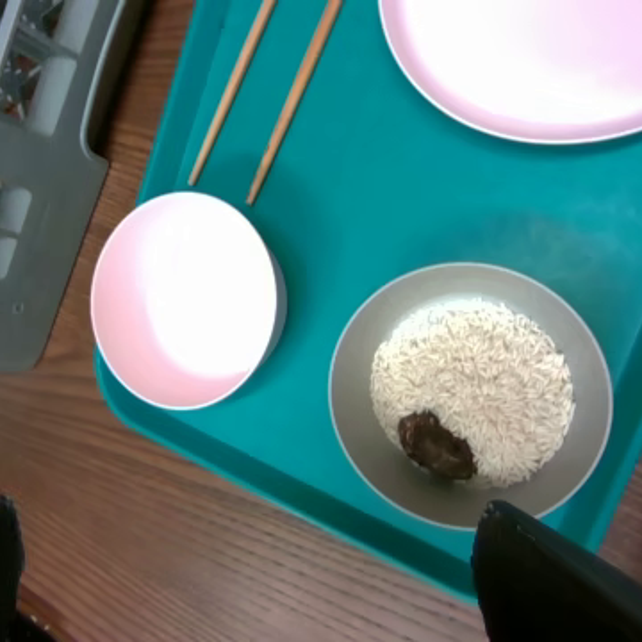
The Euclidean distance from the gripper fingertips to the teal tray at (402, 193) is 257mm.
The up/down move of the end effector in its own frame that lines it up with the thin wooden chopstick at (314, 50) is 74mm up.
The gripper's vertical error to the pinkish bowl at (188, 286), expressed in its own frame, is 60mm down.
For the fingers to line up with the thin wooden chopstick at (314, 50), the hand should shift 39mm right.
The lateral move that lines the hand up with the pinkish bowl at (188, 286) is 37mm left.
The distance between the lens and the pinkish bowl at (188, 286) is 359mm.
